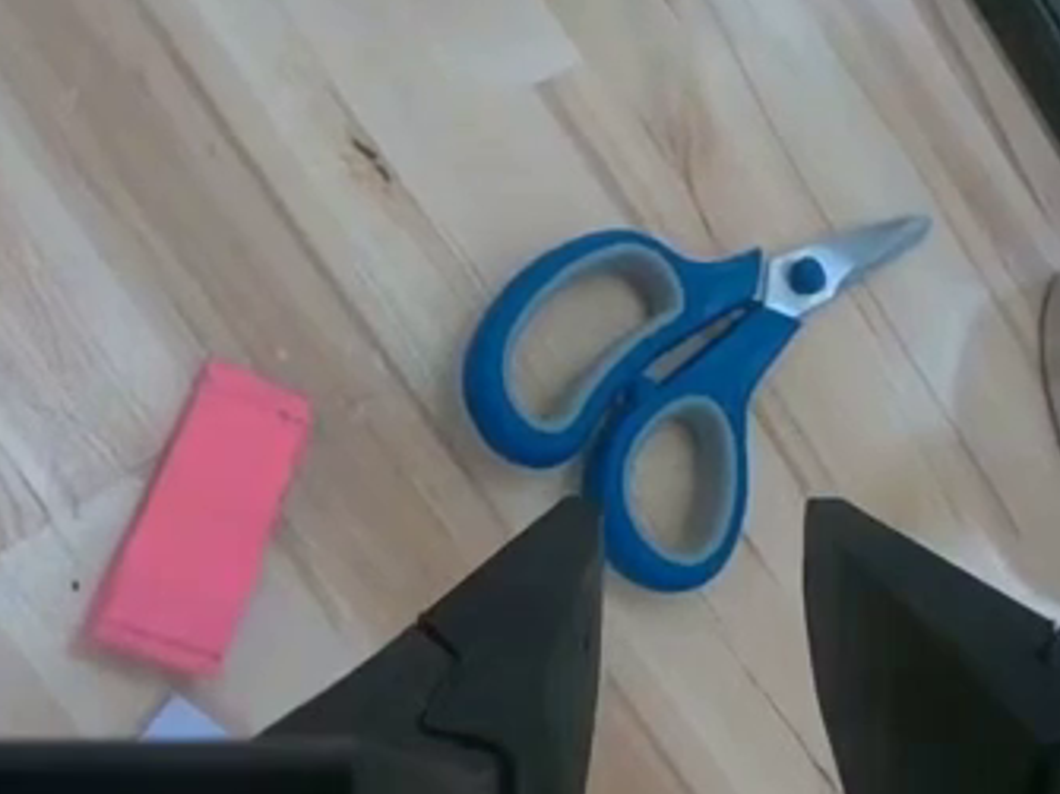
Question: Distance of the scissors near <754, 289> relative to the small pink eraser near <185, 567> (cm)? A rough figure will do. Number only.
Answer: 15

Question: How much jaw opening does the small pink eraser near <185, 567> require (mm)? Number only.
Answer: 20

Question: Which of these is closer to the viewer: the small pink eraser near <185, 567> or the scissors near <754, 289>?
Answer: small pink eraser

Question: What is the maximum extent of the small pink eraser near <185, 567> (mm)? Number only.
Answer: 47

